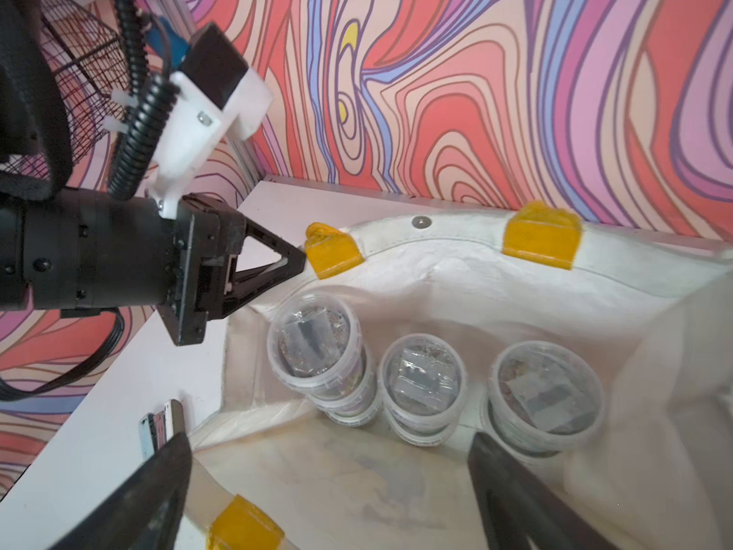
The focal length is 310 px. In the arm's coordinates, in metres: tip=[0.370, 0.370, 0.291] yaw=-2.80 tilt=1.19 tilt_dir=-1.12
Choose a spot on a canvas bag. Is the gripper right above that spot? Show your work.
Canvas bag: at (441, 281)
Going straight down, the gripper lands at: (391, 514)
Gap right in the picture ≈ 0.067 m
Gap up in the picture ≈ 0.148 m
Picture right, in the arm's axes = (cos(yaw), sin(yaw)) = (cos(-2.80), sin(-2.80)) = (-0.942, -0.335)
Picture up, in the arm's axes = (-sin(yaw), cos(yaw)) = (0.335, -0.942)
Move = gap right × picture right + gap up × picture up = 0.067 × (-0.942, -0.335) + 0.148 × (0.335, -0.942) = (-0.014, -0.162) m
Target = tip + move = (0.370, 0.370) + (-0.014, -0.162) = (0.356, 0.208) m
Distance to move = √((-0.014)² + (-0.162)²) = 0.163 m
Lined up (within 0.02 m)? 0.163 ≥ 0.02, so no
